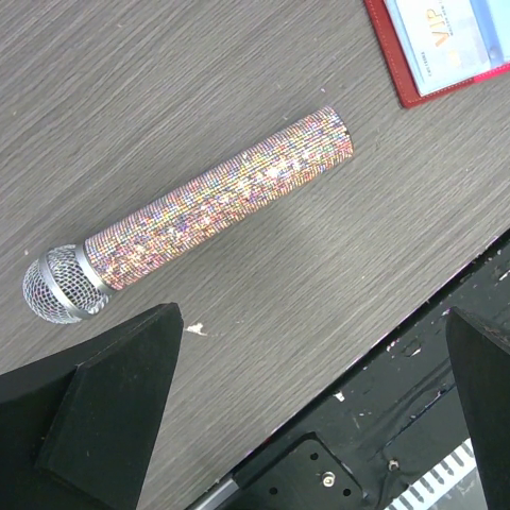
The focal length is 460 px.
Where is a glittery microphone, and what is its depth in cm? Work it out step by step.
Pixel: (221, 202)
Edges: (29, 305), (350, 137)
Apparent size = √((350 - 29)² + (305 - 137)²) = 362 px
Real size ≈ 22.7 cm
Distance = focal length × real size / apparent size = 460 × 22.7 / 362 = 28.8 cm
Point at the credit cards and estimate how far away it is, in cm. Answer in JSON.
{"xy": [444, 32], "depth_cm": 33.5}
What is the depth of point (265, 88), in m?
0.33
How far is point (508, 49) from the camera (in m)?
0.34
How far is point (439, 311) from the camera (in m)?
0.36
